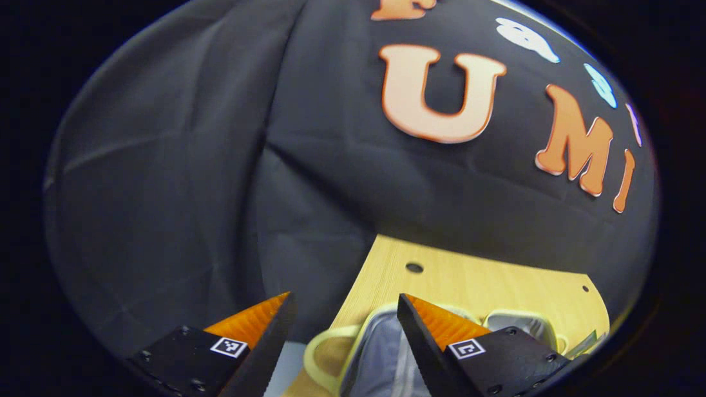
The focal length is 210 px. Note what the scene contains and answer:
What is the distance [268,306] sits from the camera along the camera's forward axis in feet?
0.353

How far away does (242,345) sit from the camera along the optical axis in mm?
57

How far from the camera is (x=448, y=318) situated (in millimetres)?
91

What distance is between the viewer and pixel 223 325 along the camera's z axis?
74 mm

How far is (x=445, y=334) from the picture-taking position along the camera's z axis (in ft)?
0.247

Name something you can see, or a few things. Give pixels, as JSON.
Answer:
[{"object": "small pale yellow suitcase", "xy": [382, 372]}, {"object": "wooden table", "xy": [453, 276]}, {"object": "loop handle", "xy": [317, 360]}]

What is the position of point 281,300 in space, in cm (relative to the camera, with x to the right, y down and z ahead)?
(-4.9, 7.9, 11.8)

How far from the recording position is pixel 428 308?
0.352ft

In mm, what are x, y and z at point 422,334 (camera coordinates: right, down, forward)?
(37, 80, 82)

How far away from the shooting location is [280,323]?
0.312 feet

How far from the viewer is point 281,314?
0.101m

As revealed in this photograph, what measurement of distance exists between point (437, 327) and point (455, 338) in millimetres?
15

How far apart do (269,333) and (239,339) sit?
0.65 inches
